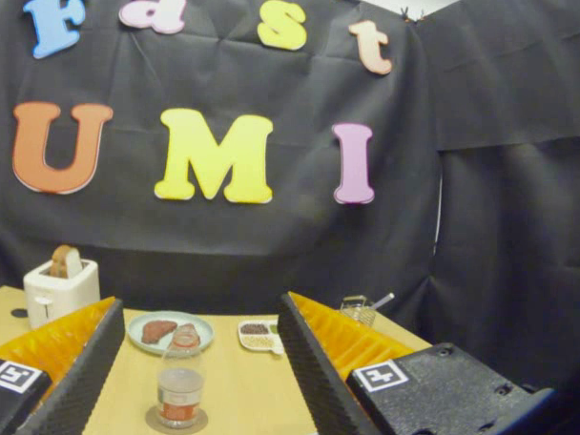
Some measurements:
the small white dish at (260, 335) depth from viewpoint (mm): 733
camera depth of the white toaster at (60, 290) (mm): 475
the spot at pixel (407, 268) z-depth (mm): 1195
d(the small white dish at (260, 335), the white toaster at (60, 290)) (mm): 480
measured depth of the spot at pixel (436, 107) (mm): 1226
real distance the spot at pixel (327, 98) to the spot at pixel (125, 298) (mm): 995
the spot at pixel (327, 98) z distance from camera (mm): 1035
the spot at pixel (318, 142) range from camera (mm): 1020
